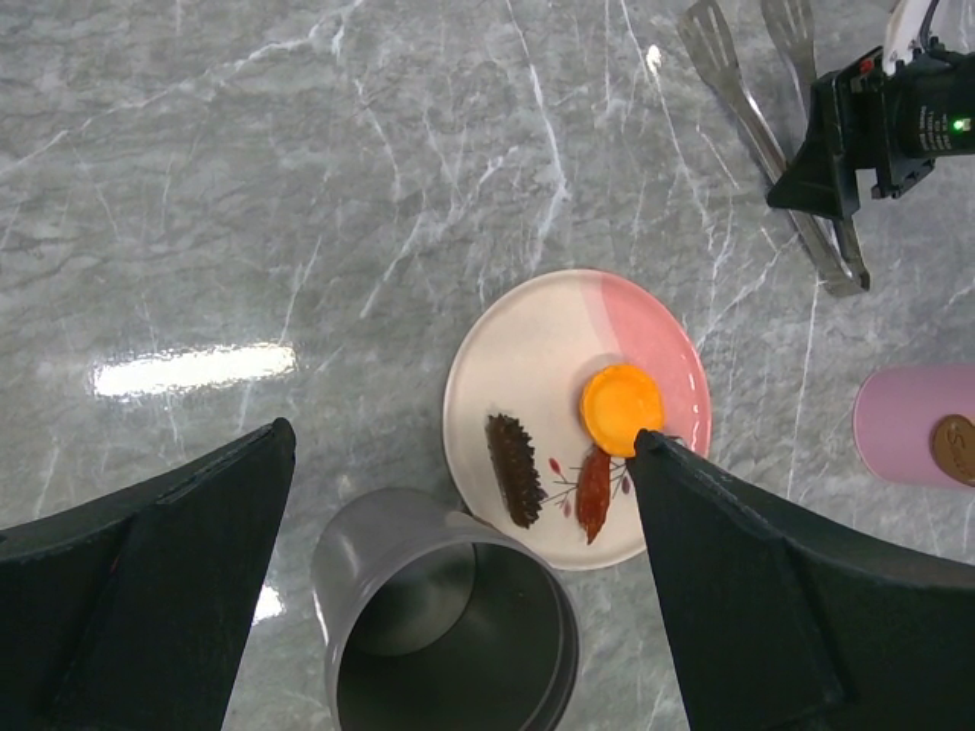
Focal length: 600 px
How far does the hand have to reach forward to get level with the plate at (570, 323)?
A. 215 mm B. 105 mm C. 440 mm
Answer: A. 215 mm
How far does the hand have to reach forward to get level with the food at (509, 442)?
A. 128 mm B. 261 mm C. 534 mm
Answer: A. 128 mm
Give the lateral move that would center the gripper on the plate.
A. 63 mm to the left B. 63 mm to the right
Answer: B. 63 mm to the right
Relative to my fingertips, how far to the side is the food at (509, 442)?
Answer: 20 mm to the right
